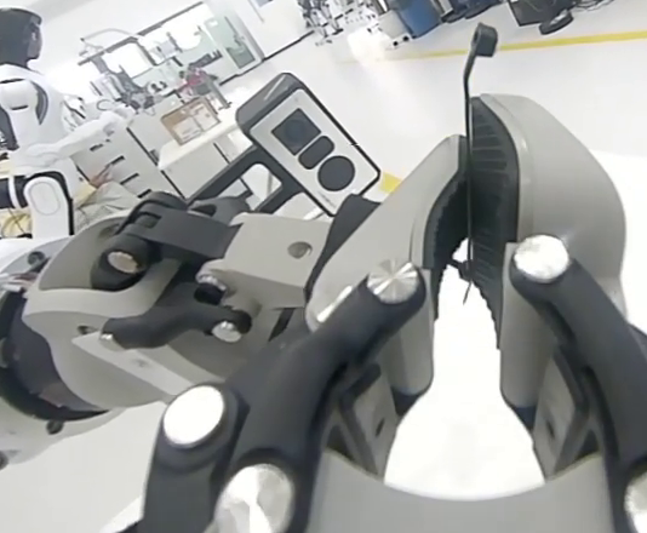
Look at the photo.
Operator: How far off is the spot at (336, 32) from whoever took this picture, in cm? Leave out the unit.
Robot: 608.9
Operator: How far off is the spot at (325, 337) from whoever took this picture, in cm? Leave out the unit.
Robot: 8.3
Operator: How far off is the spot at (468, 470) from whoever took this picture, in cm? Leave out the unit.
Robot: 36.1
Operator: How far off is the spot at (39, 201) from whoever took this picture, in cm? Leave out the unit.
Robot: 268.5
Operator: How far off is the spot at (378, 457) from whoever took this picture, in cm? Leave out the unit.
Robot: 9.1
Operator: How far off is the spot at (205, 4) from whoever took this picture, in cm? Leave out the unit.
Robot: 662.7
